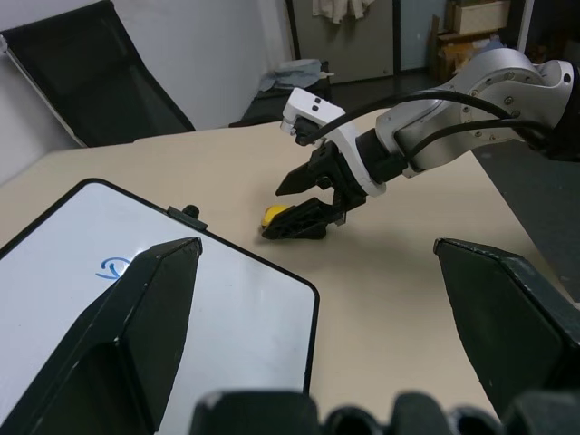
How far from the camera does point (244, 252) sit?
0.951 ft

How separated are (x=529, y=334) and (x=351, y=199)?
27.5 cm

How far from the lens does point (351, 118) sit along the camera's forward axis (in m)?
0.288

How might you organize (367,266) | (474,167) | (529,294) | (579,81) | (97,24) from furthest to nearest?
(97,24)
(474,167)
(367,266)
(579,81)
(529,294)

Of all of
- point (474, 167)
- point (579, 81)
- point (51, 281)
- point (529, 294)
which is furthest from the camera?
point (474, 167)

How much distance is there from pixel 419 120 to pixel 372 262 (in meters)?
0.130

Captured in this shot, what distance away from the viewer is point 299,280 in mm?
295

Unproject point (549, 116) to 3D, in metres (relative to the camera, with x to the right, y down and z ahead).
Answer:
(0.190, -0.075, 0.258)

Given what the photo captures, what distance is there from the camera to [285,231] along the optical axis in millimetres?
374

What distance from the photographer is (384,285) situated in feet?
1.008

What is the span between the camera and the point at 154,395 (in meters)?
0.069

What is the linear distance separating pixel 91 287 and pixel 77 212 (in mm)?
64

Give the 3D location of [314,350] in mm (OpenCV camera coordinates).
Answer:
(18, 98, 267)

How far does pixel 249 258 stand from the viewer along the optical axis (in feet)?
0.945

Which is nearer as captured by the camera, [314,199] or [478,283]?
[478,283]

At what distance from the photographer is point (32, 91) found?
29.52 inches

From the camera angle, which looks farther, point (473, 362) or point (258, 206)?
point (258, 206)

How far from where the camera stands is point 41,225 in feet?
0.754

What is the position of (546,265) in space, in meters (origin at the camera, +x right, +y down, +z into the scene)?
(0.217, 0.040, 0.300)

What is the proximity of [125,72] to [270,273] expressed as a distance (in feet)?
2.865

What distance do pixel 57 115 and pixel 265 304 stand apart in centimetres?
74.1

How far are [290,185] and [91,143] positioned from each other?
0.657 metres
